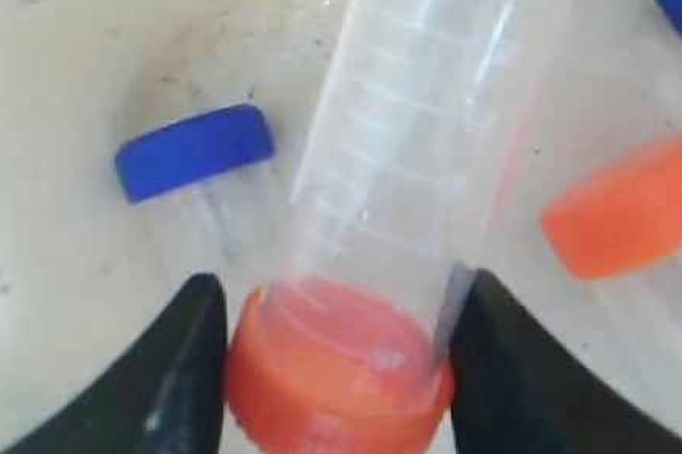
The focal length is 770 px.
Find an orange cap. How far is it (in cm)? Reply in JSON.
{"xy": [339, 395], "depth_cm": 10.1}
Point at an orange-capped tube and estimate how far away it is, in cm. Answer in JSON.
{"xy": [451, 63], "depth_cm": 12.0}
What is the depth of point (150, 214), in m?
0.181
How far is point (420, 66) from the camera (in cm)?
12.1
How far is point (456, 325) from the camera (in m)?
0.105
